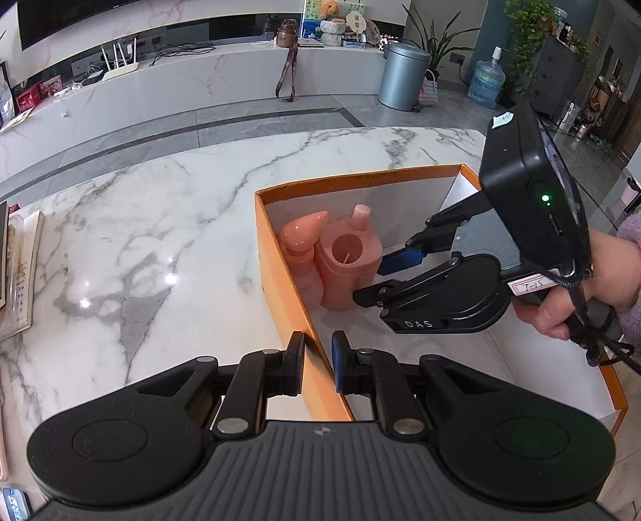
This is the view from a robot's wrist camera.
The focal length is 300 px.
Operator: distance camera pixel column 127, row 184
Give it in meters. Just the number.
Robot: 0.372
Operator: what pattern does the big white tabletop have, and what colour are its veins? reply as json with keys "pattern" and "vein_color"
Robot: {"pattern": "marble", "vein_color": "grey"}
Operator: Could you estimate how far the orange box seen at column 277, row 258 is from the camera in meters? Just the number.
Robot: 0.176
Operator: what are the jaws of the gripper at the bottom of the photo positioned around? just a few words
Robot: the box's orange edge
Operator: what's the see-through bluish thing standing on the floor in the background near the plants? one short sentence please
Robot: it's a large plastic water jug.
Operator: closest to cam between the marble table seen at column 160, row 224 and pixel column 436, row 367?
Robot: pixel column 436, row 367
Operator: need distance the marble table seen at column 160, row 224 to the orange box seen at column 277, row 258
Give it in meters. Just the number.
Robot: 0.239
